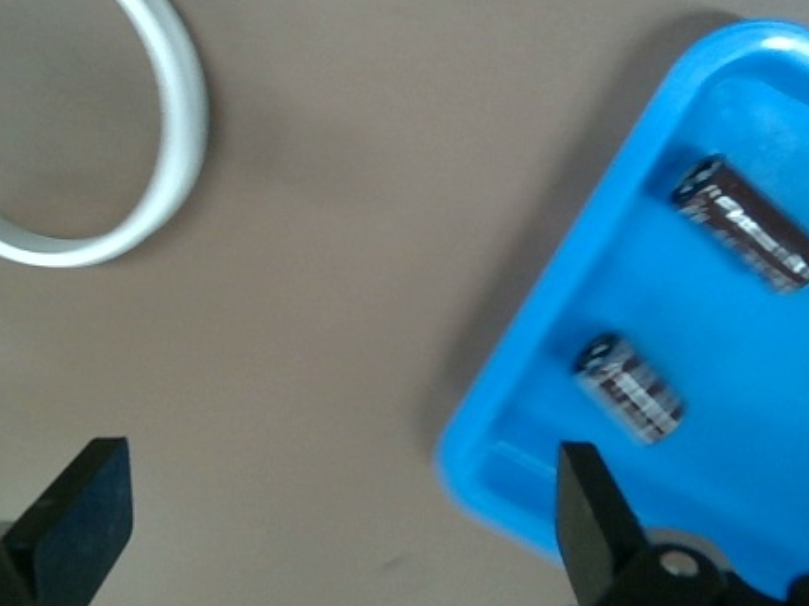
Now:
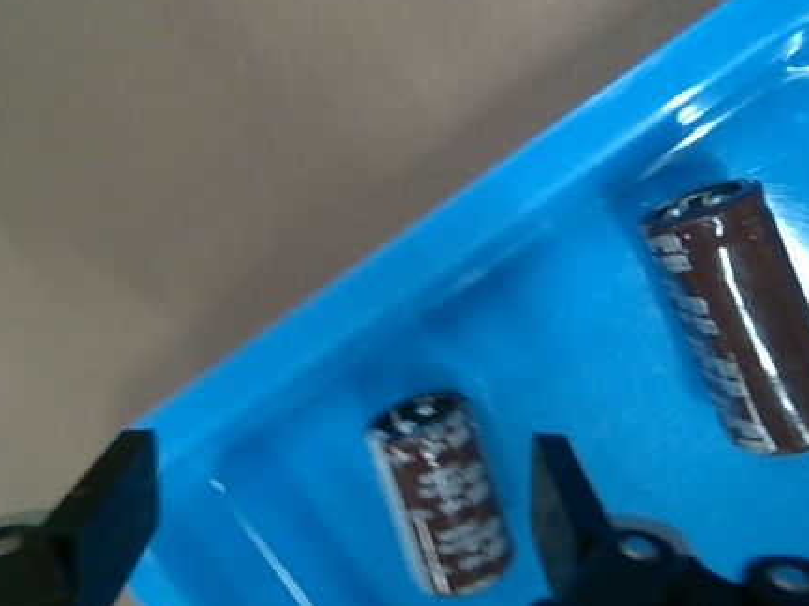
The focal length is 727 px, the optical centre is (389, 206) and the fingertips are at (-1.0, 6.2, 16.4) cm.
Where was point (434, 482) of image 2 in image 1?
[622, 385]
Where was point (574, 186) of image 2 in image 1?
[628, 204]
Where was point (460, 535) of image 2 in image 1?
[650, 406]
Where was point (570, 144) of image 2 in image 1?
[617, 186]
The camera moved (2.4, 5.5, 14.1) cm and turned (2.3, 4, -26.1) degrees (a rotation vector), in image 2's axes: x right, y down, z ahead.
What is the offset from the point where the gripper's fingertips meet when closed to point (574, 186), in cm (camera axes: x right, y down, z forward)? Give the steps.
Same point in image 1: (628, 204)
Lens distortion: small
Without the rotation = (628, 204) rotated by (-2.3, -4, 26.1) degrees = (546, 324)
Disparity in y = 324 - 186 = 138 px
Pixels from centre = 324 - 206 = 118 px
Depth = (focal length · move down - pixels from centre · move ahead) / disparity = (727 · 5.5 - 118 · 14.1) / 138 = (3998.5 - 1663.8) / 138 = 2334.7 / 138 = 16.9 cm
Right of the camera = (x - centre x) · depth / focal length = (574 - 389) · 16.9 / 727 = 4.3 cm
Down from the camera = (y - centre y) · depth / focal length = (186 - 206) · 16.9 / 727 = -0.5 cm
From the fingertips = (right, down, depth) - fingertips = (4.3, -0.5, 16.9) - (-1.0, 6.2, 16.4) = (5.3, -6.7, 0.5) cm
Would the fingertips close on that exact spot? no
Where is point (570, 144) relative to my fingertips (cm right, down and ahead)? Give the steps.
Same point in image 1: (617, 186)
Lens distortion: small
Without the rotation = (617, 186) rotated by (-2.3, -4, 26.1) degrees = (544, 304)
Disparity in y = 304 - 144 = 160 px
Pixels from centre = 304 - 206 = 98 px
Depth = (focal length · move down - pixels from centre · move ahead) / disparity = (727 · 5.5 - 98 · 14.1) / 160 = (3998.5 - 1381.8) / 160 = 2616.7 / 160 = 16.4 cm
Right of the camera = (x - centre x) · depth / focal length = (570 - 389) · 16.4 / 727 = 4.1 cm
Down from the camera = (y - centre y) · depth / focal length = (144 - 206) · 16.4 / 727 = -1.4 cm
From the fingertips = (right, down, depth) - fingertips = (4.1, -1.4, 16.4) - (-1.0, 6.2, 16.4) = (5.1, -7.6, 0.0) cm
Would the fingertips close on that exact spot? no
